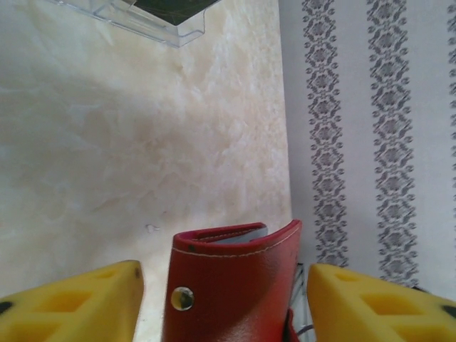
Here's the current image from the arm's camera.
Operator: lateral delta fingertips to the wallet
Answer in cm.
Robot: right 0.2 cm
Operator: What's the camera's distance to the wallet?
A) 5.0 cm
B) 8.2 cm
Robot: B
